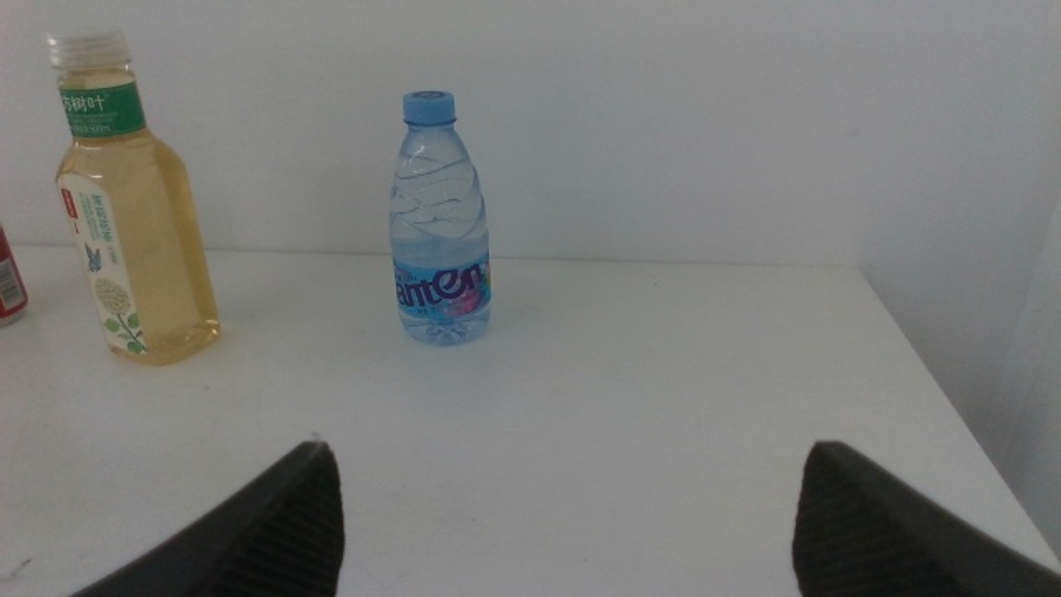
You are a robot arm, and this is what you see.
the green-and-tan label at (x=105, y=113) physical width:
0.028 m.
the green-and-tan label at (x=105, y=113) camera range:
0.427 m.
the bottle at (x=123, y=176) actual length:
0.204 m.
